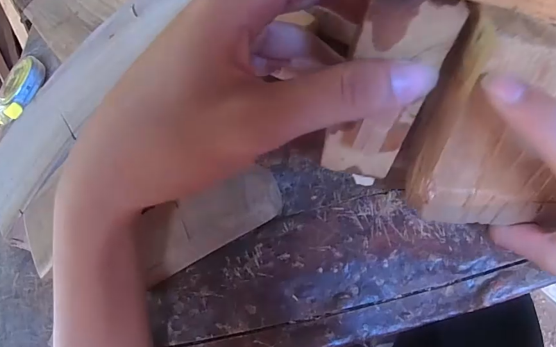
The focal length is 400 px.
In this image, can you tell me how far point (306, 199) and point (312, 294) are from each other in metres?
0.062

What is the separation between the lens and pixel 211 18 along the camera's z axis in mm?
129

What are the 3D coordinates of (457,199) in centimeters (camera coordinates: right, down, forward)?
(8.5, 1.1, 17.5)

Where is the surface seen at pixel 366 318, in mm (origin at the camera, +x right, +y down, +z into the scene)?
(52, 89, 226)

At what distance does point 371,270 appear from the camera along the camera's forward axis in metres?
0.231

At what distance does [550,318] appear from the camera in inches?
34.01

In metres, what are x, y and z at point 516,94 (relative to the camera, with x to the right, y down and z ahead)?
(0.072, -0.027, 0.106)

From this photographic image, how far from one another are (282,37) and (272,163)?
10.4 centimetres

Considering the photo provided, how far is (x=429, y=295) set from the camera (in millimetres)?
225

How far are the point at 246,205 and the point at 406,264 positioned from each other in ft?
0.339

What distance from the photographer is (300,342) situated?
8.70 inches

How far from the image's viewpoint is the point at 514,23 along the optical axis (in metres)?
0.111

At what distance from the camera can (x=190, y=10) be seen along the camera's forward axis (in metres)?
0.133

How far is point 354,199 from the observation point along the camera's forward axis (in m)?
0.247

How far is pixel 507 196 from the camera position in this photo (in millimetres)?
171
